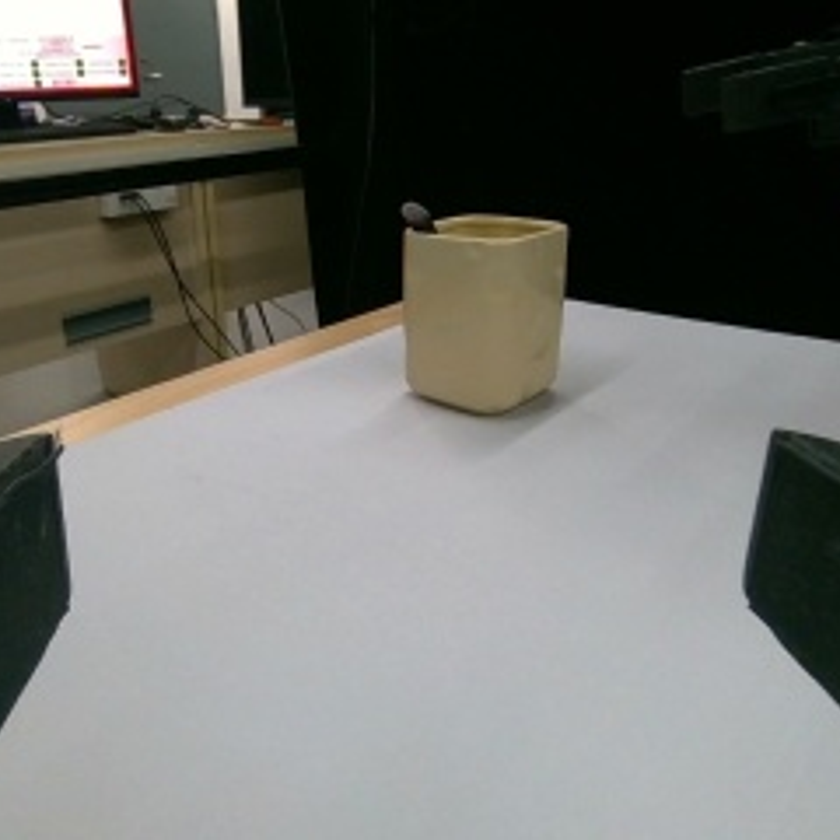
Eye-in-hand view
How wide does the cup measure?
about 9.7 cm
